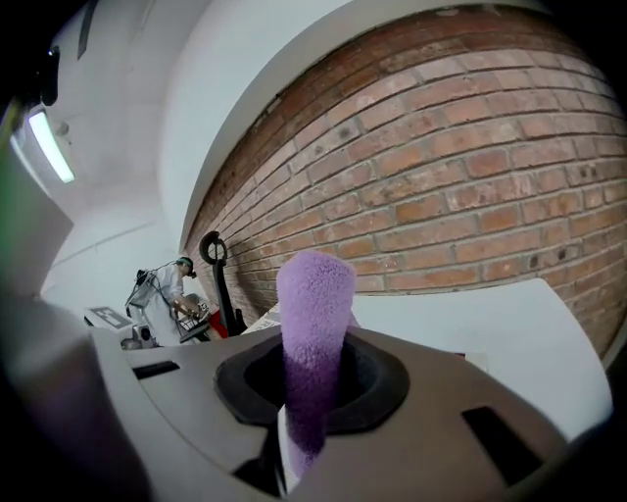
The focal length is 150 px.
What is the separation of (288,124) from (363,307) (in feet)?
1.976

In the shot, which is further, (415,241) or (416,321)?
(415,241)

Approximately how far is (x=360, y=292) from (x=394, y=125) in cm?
46.4

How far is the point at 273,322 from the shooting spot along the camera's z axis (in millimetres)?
406

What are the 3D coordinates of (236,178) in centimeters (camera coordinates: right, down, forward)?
(-37.5, -34.0, 62.0)

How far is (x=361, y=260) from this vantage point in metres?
0.411

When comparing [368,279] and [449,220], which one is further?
[368,279]

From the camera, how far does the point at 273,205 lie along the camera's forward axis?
1.762 ft

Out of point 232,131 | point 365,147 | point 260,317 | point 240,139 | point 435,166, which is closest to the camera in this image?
point 435,166

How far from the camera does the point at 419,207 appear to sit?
0.935 ft

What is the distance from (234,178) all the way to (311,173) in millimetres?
455

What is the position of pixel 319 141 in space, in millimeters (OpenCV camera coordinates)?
(14, -300, 357)

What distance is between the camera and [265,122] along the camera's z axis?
1.378 ft

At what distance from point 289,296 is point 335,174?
380 mm

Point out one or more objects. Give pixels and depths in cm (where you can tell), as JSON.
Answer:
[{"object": "cloth", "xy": [313, 315], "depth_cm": 6.6}, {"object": "person", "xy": [168, 289]}]

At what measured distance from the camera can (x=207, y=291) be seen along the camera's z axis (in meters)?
2.133

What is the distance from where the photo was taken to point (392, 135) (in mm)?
261

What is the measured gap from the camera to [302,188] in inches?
17.42
